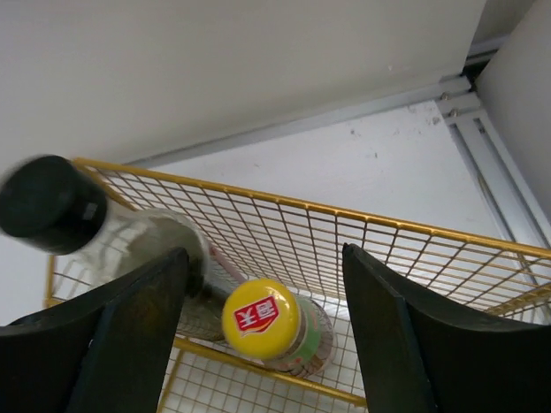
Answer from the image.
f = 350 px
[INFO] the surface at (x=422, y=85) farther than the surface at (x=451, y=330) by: 423 mm.
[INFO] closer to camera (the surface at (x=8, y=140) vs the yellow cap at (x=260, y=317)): The yellow cap at (x=260, y=317).
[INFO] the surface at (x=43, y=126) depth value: 434 mm.
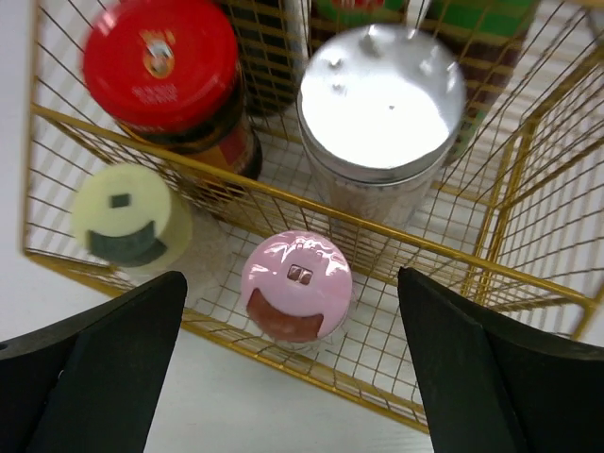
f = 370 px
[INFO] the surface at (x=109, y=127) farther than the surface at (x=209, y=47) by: 197 mm.
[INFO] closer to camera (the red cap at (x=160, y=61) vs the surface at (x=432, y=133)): The surface at (x=432, y=133).
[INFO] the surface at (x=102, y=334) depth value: 89 mm.
